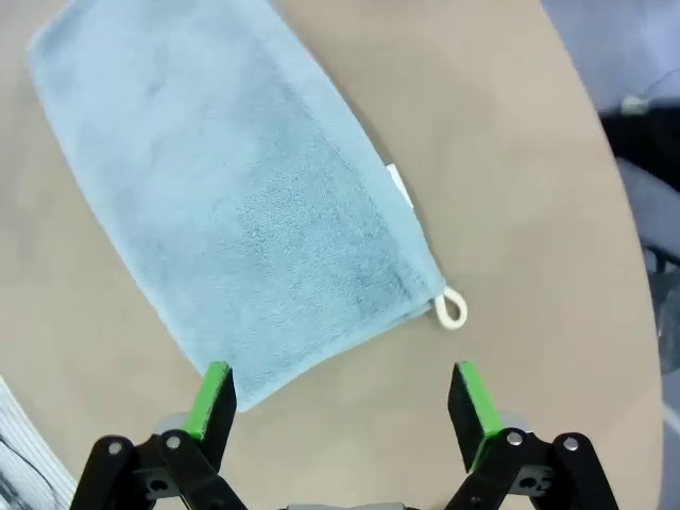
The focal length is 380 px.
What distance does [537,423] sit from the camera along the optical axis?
267 mm

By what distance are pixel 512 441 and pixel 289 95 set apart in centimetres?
21.9

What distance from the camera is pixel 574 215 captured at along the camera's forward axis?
0.23 m

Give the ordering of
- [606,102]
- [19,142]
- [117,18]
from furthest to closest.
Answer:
[606,102], [19,142], [117,18]

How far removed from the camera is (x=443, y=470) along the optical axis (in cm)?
27.8

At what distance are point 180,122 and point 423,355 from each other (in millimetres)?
228

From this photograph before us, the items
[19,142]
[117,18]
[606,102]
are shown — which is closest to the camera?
[117,18]

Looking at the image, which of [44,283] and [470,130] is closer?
[470,130]

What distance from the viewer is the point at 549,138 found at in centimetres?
22.3

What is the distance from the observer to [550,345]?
0.829 feet

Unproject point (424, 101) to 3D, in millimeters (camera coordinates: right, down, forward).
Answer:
(51, -100, 222)

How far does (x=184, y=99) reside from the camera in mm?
226

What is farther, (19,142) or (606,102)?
(606,102)

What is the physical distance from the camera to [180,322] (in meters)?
0.26

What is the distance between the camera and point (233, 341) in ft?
0.85

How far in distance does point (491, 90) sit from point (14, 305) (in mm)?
434

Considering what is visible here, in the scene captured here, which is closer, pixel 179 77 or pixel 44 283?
pixel 179 77

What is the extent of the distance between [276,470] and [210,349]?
118 millimetres

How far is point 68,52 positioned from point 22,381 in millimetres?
319

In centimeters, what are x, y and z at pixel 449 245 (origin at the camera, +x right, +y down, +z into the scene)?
(6.9, -1.1, 24.1)

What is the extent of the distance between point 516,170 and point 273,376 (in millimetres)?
218

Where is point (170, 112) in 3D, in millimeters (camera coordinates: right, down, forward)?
(-115, -101, 228)

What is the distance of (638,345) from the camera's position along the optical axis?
25.2cm
